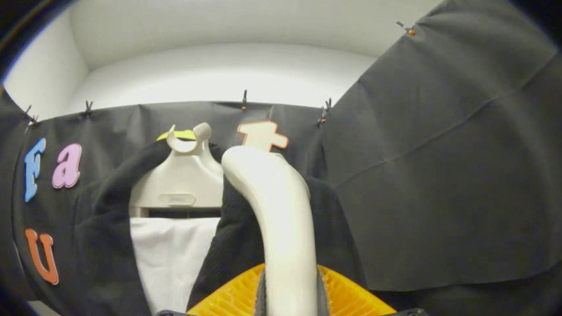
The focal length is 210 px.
In this photo, of the point at column 381, row 219 and the white shirt at column 168, row 260, the more distant one is the point at column 381, row 219.
The scene depth at the point at column 444, row 74 is 32.6 cm.
The point at column 295, row 160 has a depth from the camera of 90.8 cm.
Measured in 3D, the distance from the point at column 341, row 57 to the point at column 381, row 219 is 146.1 cm.
In this photo, of the point at column 361, row 118 and the point at column 187, row 47, the one closer to the camera is the point at column 361, row 118.
The scene depth at the point at column 341, row 57 is 142.4 cm.
The scene depth at the point at column 380, row 219 is 49.3 cm.
